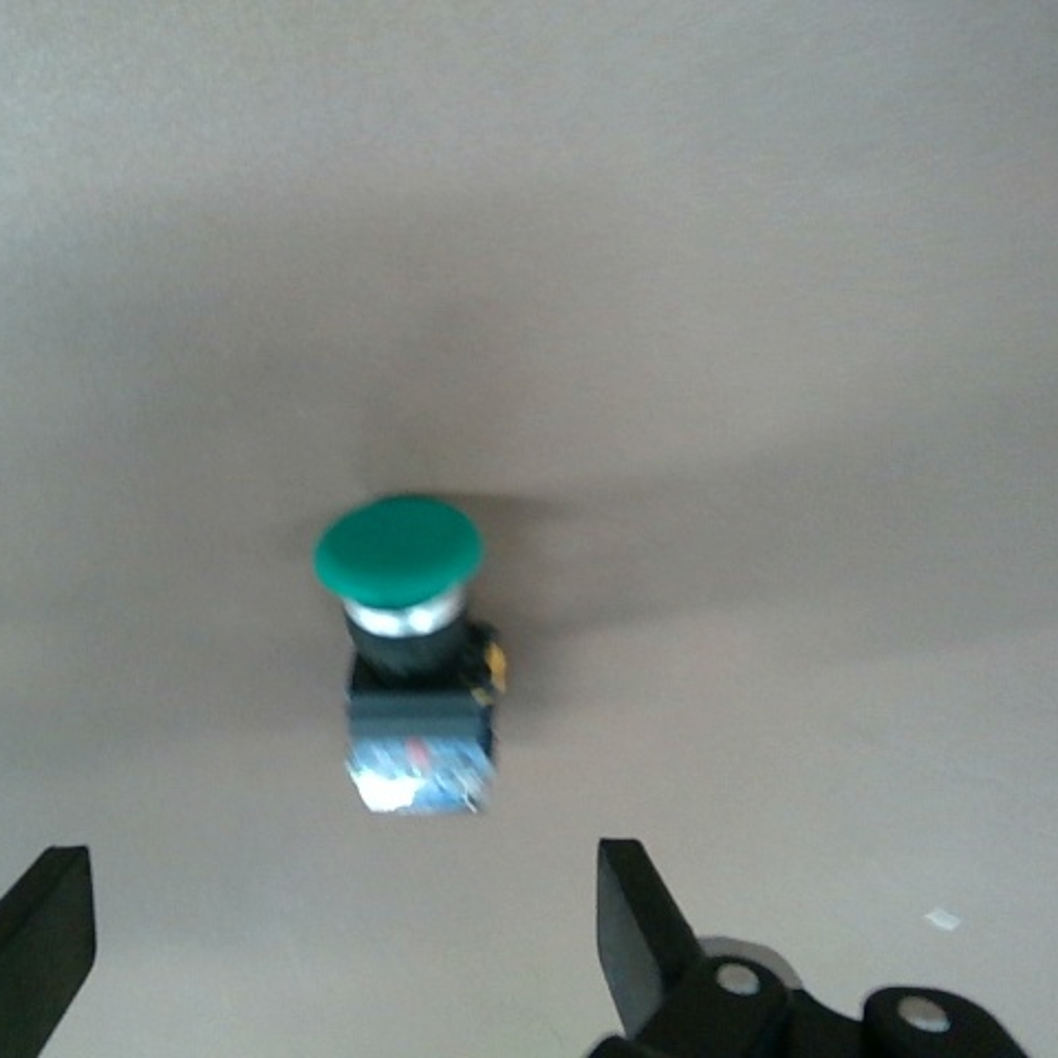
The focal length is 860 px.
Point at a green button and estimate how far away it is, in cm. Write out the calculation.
Location: (393, 552)
Edge pixels: (321, 580), (472, 524)
Apparent span = sqrt((472 - 321)^2 + (580 - 524)^2) = 161 px
True span: about 3.6 cm
Distance from the camera = focal length * true span / apparent span = 860 * 3.6 / 161 = 19.2 cm
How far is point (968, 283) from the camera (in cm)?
16.9
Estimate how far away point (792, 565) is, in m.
0.204
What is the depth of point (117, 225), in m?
0.183
